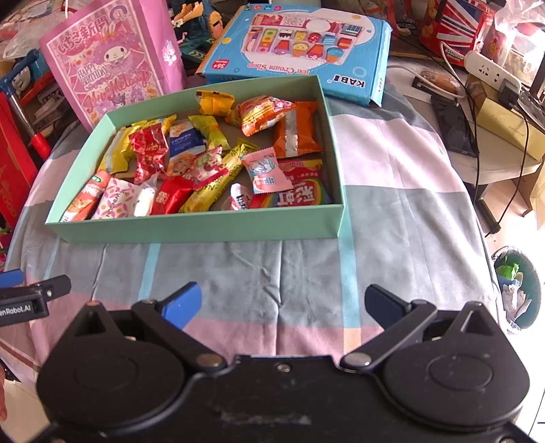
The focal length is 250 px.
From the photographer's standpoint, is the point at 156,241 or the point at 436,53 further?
the point at 436,53

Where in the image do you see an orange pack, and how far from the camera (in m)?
(296, 131), 0.302 m

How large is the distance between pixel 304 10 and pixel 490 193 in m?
1.006

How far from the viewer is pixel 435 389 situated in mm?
40

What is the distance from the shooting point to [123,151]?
1.083 ft

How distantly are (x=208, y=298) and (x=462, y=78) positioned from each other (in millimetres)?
776

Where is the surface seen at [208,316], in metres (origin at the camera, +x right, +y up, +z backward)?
(-0.069, -0.086, -0.223)

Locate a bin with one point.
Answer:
[518, 290]

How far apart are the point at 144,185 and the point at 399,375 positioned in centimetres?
30.2

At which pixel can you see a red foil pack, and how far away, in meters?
[148,150], 0.307 meters

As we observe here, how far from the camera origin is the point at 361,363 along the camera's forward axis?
0.054 m

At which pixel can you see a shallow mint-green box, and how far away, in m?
(191, 229), 0.235 m

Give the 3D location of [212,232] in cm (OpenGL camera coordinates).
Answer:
(-6.9, -0.7, -24.3)

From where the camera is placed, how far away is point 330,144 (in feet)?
0.831

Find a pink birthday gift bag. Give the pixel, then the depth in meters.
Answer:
(109, 65), 0.296 meters

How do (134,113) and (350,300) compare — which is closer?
(350,300)

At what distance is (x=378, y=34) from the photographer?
14.10 inches

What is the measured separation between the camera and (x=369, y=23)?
363mm

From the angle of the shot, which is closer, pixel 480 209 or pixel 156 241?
pixel 156 241

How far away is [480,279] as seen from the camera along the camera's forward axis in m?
0.217

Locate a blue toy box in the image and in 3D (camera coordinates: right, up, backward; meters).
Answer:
(300, 44), at (0.033, 0.328, -0.376)

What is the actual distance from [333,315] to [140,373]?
192mm

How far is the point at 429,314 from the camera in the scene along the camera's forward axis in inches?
2.80
